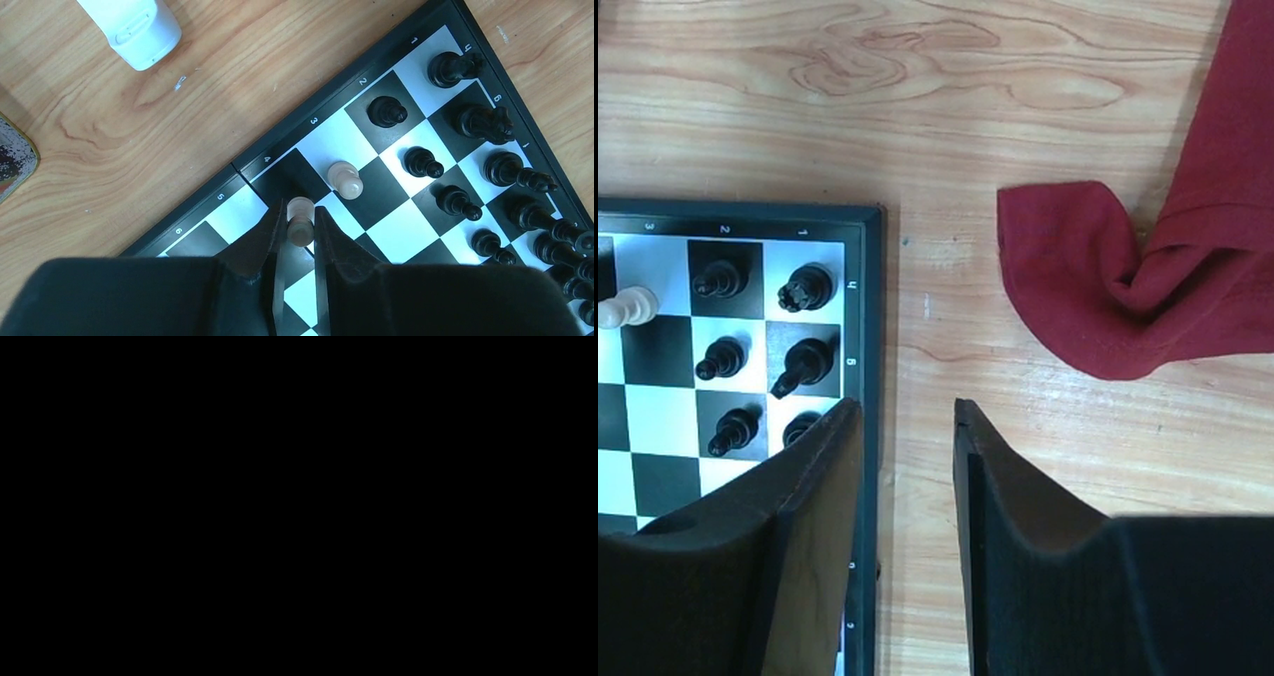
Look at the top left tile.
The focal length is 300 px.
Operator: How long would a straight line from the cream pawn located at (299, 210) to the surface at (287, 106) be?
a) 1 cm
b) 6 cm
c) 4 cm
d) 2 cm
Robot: b)
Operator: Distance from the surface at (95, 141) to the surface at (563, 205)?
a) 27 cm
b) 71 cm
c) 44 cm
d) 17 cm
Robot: a)
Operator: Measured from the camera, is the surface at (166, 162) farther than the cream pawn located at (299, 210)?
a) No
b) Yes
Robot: b)
